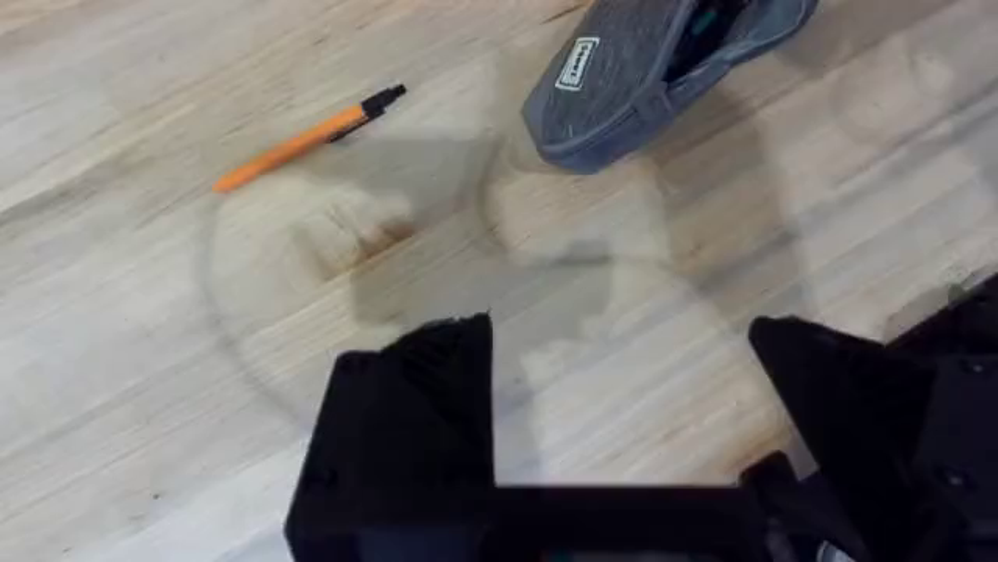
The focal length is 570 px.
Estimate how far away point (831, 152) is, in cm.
48.0
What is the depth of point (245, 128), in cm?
38.8
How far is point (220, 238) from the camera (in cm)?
39.3
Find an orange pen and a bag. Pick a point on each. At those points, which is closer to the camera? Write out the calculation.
Orange pen: pixel (306, 139), depth ≈ 39.4 cm
Bag: pixel (626, 86), depth ≈ 35.2 cm
Depths: 35.2 < 39.4
Answer: bag
